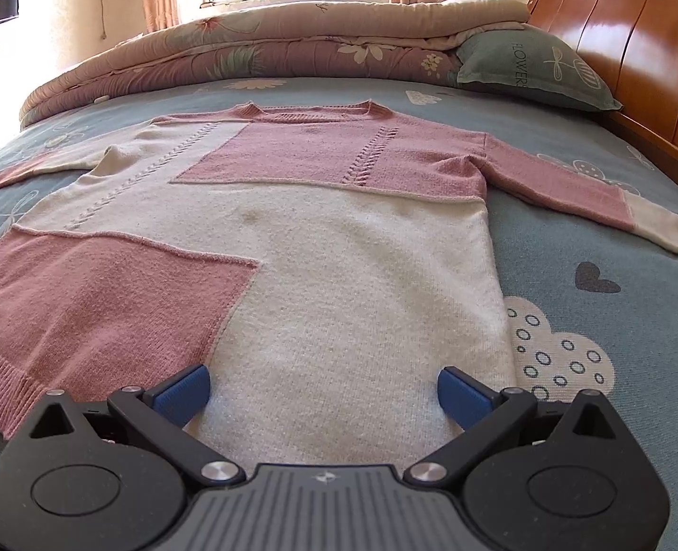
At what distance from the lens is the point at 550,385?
146 mm

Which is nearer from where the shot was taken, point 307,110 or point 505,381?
point 505,381

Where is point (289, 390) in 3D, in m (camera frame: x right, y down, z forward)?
(-0.020, 0.048, 0.140)

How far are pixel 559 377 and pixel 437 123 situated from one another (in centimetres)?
37.9

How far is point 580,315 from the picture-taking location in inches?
7.04

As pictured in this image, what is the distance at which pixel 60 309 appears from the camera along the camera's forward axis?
0.535ft

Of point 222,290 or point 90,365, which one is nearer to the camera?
point 90,365

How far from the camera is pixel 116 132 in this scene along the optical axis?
1.504 feet

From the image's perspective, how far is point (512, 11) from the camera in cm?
66.0

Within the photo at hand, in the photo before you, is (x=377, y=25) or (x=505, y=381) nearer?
(x=505, y=381)

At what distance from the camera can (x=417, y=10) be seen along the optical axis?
71.8 centimetres

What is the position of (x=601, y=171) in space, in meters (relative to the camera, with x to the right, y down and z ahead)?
(0.380, -0.153, 0.391)

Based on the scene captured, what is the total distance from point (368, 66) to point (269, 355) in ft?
2.846

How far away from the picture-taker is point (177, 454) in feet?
0.191

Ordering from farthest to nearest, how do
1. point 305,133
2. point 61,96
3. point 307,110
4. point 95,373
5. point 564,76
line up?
point 61,96 → point 564,76 → point 307,110 → point 305,133 → point 95,373

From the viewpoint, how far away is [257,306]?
178mm

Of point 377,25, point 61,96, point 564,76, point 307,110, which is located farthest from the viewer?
point 61,96

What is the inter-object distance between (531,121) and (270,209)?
0.569 meters

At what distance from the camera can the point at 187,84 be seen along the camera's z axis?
861 mm

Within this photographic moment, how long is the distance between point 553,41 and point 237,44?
853mm

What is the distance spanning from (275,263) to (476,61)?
76.5 centimetres

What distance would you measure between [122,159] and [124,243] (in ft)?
0.733

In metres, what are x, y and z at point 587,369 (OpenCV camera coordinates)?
(0.133, 0.049, 0.150)
